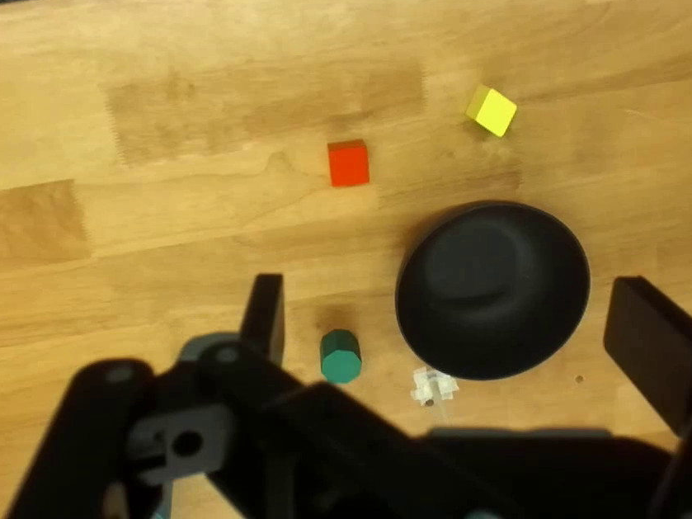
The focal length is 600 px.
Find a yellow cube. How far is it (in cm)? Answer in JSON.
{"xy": [495, 110], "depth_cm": 49.9}
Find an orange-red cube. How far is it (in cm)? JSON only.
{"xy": [350, 164], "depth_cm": 52.7}
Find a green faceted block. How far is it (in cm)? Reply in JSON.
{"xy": [341, 356], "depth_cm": 56.8}
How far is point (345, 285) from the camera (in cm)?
58.4
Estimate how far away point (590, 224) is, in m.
0.574
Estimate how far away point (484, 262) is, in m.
0.579
